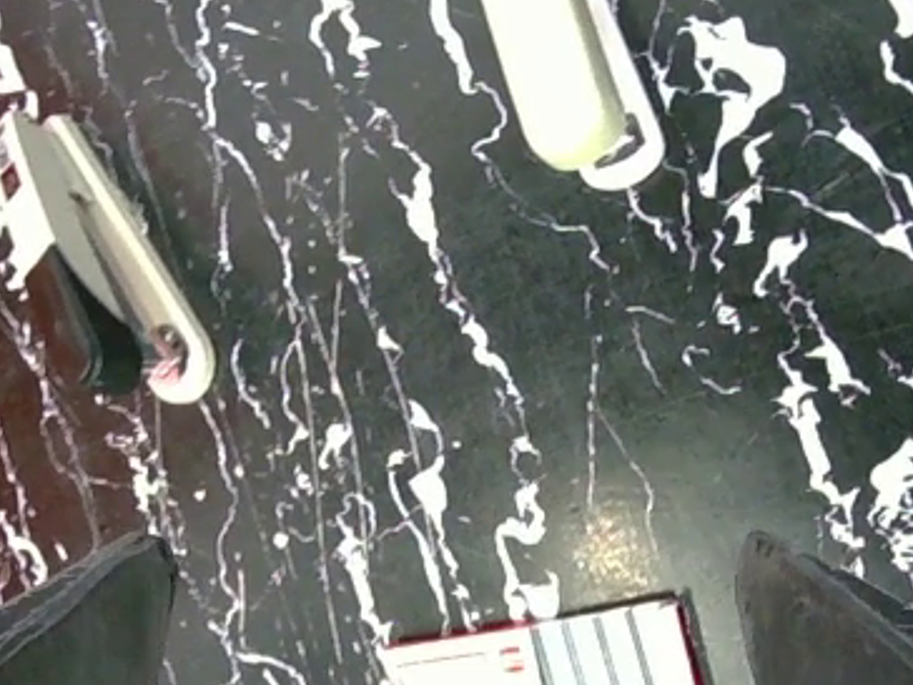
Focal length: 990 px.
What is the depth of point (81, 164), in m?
0.45
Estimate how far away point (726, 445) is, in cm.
33.3
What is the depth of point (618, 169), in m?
0.34
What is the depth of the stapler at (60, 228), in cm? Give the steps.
Actual size ≈ 14.0 cm
Opposite edges: (0, 124), (158, 398)
Size in pixels = √((158 - 0)² + (398 - 124)²) = 316 px
Distance from the camera = focal length × actual size / size in pixels = 990 × 14.0 / 316 = 43.9 cm
